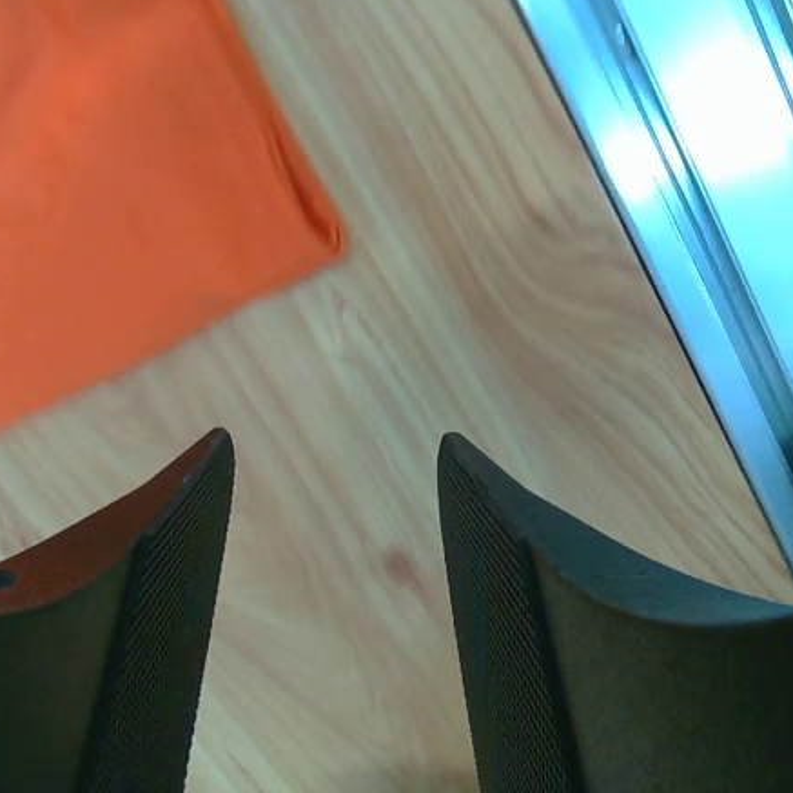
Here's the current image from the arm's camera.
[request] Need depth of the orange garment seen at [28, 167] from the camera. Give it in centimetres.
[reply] 22.2
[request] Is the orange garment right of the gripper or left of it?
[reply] left
